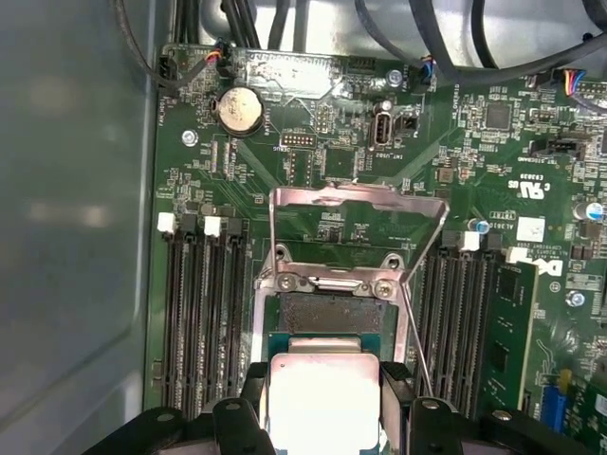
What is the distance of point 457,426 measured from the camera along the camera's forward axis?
0.104 m

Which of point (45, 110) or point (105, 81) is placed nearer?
point (45, 110)

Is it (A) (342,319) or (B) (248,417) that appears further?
(A) (342,319)

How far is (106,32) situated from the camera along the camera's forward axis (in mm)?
134

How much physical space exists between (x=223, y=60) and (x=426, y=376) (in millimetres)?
177

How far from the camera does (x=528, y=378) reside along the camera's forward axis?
0.190 m

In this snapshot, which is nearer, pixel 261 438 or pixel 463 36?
pixel 261 438

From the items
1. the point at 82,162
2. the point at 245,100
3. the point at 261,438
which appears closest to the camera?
the point at 261,438

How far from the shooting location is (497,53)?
0.620ft

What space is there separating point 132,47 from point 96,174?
0.051m

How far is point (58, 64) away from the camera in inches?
4.30

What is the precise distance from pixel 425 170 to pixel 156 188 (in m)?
0.131

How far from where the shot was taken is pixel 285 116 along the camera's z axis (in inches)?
7.06

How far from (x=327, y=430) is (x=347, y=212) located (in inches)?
3.75

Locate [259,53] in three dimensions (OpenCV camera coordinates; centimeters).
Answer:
(-2.0, -8.5, 17.7)

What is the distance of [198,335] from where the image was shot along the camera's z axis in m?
0.183

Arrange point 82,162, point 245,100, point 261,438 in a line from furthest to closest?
1. point 245,100
2. point 82,162
3. point 261,438

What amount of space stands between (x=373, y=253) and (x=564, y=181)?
10.1 centimetres

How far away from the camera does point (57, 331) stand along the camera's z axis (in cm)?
12.0

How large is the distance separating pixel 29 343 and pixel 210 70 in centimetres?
13.4

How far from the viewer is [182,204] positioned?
182 mm

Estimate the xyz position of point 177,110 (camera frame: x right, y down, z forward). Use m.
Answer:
(-0.059, -0.059, 0.179)

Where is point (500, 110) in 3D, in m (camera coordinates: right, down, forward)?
(0.095, -0.059, 0.179)
